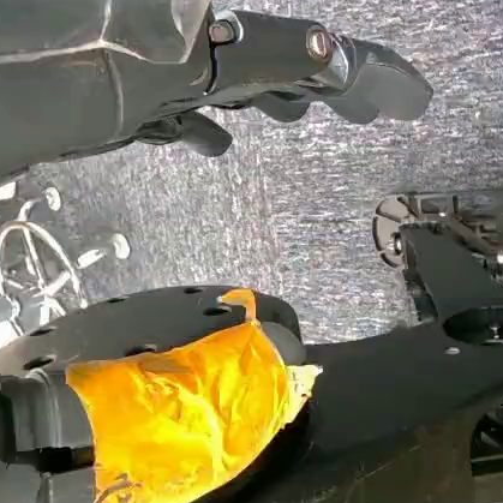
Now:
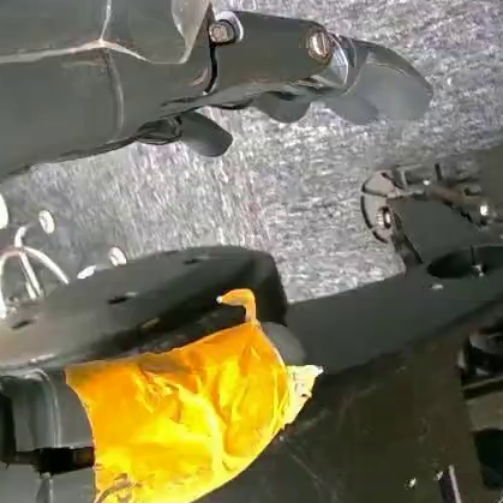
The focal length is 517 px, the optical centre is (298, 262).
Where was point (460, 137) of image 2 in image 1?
[481, 172]
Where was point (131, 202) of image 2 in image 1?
[141, 190]
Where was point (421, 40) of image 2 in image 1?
[454, 69]
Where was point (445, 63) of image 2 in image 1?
[476, 96]
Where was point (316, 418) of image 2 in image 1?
[323, 496]
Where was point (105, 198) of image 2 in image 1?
[114, 183]
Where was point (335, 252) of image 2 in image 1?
[340, 269]
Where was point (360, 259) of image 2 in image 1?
[364, 279]
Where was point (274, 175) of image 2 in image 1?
[288, 184]
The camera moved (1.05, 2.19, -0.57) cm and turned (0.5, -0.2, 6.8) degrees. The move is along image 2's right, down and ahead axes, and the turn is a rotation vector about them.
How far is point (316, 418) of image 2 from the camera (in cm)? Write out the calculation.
Match in image 1: (323, 496)
Lens distortion: small
Without the rotation = (323, 496) rotated by (-0.5, 0.2, -6.8) degrees = (353, 497)
Shift in y = 497 - 418 = 79 px
Pixels from centre = 497 - 262 = 235 px
Depth = (focal length * move down - pixels from centre * move ahead) / shift = (517 * 2.19 - 235 * (-0.57)) / 79 = (1132.23 - (-133.95)) / 79 = 1266.18 / 79 = 16.0 cm
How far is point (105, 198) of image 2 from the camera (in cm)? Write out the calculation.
Match in image 1: (114, 183)
Lens distortion: small
Without the rotation = (114, 183) rotated by (-0.5, 0.2, -6.8) degrees = (108, 210)
Shift in y = 210 - 198 = 12 px
Pixels from centre = 210 - 262 = -52 px
Depth = (focal length * move down - pixels from centre * move ahead) / shift = (517 * 2.19 - (-52) * (-0.57)) / 12 = (1132.23 - 29.64) / 12 = 1102.59 / 12 = 91.9 cm
